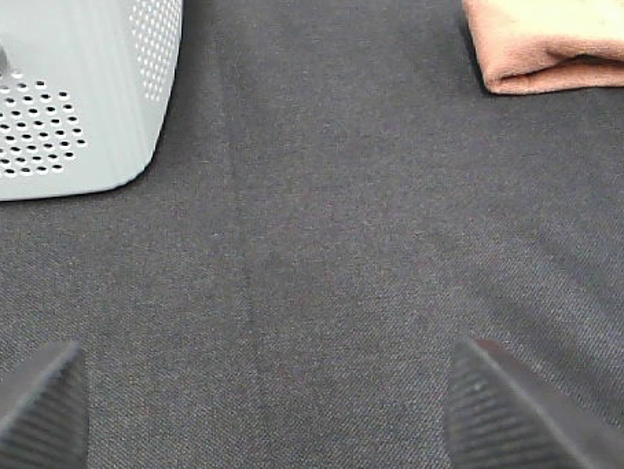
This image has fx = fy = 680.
<question>Estimate the distance from the camera to point (360, 271). A rough figure will do.</question>
<answer>17 inches</answer>
<question>Estimate the distance from the camera to point (342, 80). A rough figure will do.</question>
<answer>21 inches</answer>
<question>Estimate the distance from the camera to point (621, 13). A rough figure will do.</question>
<answer>20 inches</answer>
<question>Estimate the distance from the camera to point (300, 329). A rough figure will do.</question>
<answer>16 inches</answer>
<question>Estimate the distance from the camera to point (400, 123). A rough figure will do.</question>
<answer>20 inches</answer>
<question>Estimate the distance from the camera to point (230, 150). A rough figure will do.</question>
<answer>19 inches</answer>
<question>Judge whether point (513, 41) lies more than 10 inches away from the camera. Return a boolean.</question>
<answer>True</answer>
<question>Can you measure point (360, 271) to point (342, 80)? A rough figure will do.</question>
<answer>7 inches</answer>
